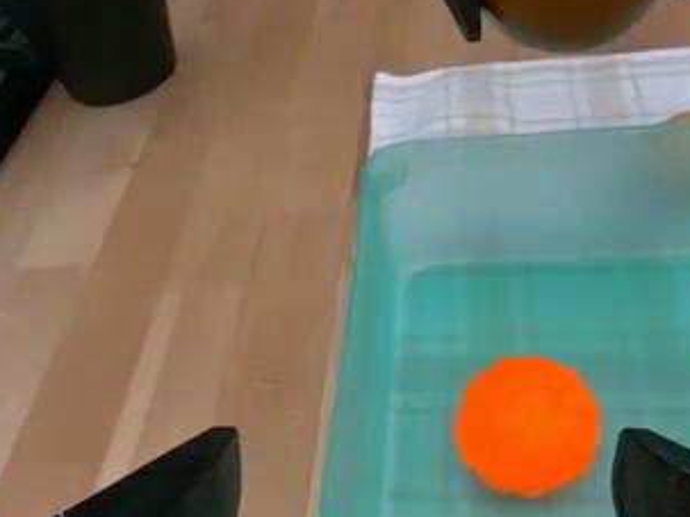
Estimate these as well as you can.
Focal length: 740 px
Can you estimate how wide the orange ribbed toy pumpkin actually is?
The orange ribbed toy pumpkin is approximately 5.0 centimeters in width.
